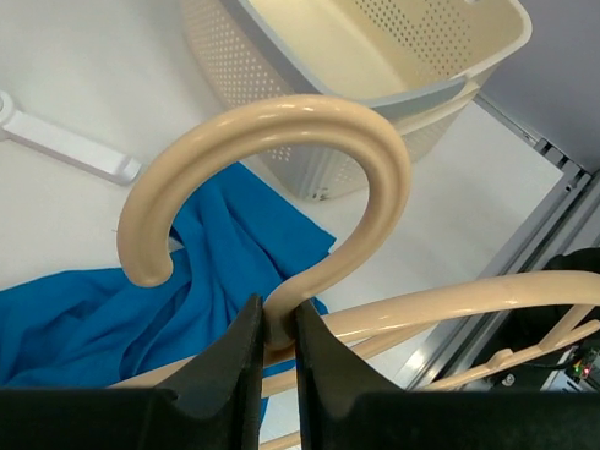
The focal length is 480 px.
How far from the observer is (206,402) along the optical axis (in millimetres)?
68

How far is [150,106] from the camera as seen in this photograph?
595 mm

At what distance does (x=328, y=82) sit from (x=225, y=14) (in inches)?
8.63

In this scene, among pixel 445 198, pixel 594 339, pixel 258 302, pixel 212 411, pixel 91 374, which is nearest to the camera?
pixel 212 411

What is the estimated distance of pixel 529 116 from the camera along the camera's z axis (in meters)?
0.725

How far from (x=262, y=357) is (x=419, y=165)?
54.1 centimetres

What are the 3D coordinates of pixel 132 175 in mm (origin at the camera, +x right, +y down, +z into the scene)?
(-185, -55, 525)

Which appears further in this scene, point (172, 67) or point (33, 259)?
point (172, 67)

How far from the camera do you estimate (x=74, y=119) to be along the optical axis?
1.863 ft

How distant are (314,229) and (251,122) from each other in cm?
45.0

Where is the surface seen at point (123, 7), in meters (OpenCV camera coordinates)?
(-0.245, -0.300, 0.661)

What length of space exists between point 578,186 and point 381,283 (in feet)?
1.170

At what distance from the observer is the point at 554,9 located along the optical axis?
63.9cm

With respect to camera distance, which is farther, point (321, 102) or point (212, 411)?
point (321, 102)

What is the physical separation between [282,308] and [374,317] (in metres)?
0.037

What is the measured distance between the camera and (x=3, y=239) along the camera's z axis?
1.598 ft

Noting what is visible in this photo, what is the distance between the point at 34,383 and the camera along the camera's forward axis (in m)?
0.384

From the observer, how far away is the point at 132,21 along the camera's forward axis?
654mm

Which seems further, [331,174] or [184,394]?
[331,174]

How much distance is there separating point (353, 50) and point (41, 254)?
0.491m

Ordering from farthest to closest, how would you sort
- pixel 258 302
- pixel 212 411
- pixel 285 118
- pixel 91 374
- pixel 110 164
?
pixel 110 164, pixel 91 374, pixel 258 302, pixel 285 118, pixel 212 411

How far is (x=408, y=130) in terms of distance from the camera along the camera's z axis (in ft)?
1.564

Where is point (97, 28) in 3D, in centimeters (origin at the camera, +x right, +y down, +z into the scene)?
(-27.1, -26.2, 63.7)
